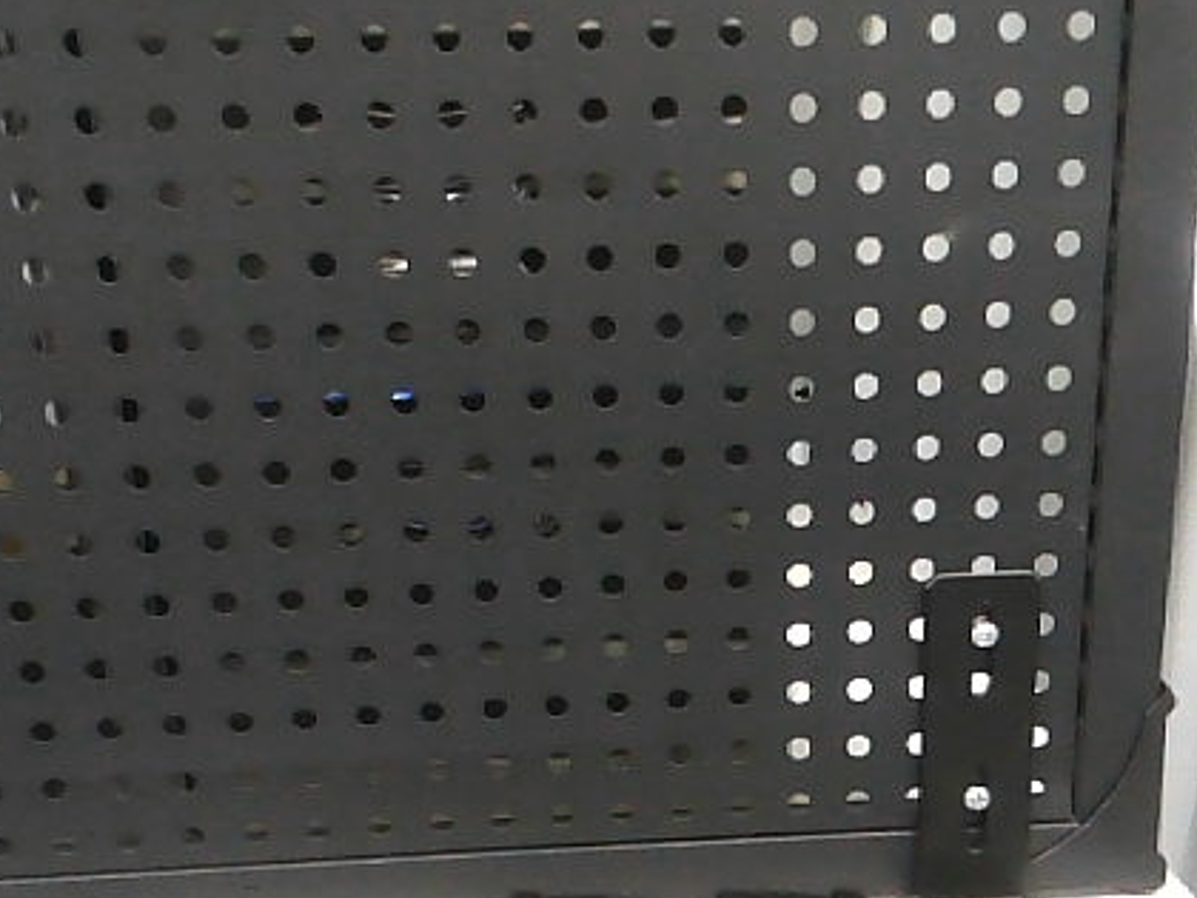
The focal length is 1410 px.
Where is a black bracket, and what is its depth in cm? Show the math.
Location: (981, 637)
Opposite edges: (971, 895), (982, 576)
Size in pixels = √((982 - 971)² + (895 - 576)²) = 319 px
Physical size ≈ 8.9 cm
Distance from the camera = focal length · physical size / size in pixels = 1410 · 8.9 / 319 = 39.3 cm
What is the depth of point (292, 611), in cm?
35.6
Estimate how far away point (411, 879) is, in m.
0.38
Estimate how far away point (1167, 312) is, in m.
0.34
